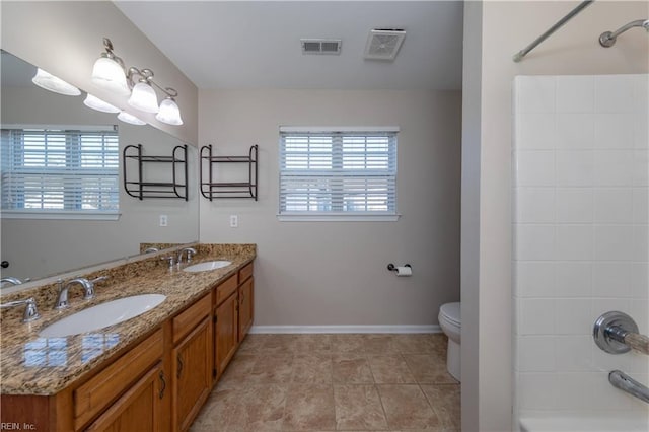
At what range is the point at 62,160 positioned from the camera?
1220 mm

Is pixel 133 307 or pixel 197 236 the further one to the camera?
pixel 197 236

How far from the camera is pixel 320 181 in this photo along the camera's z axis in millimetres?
2408

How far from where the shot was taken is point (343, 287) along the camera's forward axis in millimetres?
2410

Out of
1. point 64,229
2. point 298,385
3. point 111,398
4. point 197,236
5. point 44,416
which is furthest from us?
point 197,236

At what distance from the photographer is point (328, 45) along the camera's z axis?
68.4 inches

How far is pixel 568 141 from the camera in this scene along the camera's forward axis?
1.04 metres

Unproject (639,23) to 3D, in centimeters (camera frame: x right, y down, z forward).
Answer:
(117, -72, 90)

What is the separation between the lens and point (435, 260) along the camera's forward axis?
2410 mm

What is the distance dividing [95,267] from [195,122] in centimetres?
152

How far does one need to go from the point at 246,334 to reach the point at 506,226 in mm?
2220

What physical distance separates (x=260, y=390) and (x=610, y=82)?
8.15 feet

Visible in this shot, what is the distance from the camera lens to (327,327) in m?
2.40

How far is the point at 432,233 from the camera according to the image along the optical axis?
2.41 meters

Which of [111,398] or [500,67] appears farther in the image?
[500,67]

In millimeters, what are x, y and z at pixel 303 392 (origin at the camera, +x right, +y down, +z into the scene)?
(-140, 1191, 1633)

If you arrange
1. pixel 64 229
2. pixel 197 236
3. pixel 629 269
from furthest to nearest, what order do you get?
1. pixel 197 236
2. pixel 64 229
3. pixel 629 269

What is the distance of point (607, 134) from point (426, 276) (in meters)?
1.69

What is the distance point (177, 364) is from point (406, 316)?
198cm

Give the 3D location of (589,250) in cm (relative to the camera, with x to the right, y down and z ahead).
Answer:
(114, 15, 104)

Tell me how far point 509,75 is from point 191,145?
236 cm

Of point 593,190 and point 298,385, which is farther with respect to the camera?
point 298,385

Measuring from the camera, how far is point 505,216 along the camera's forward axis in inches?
43.1
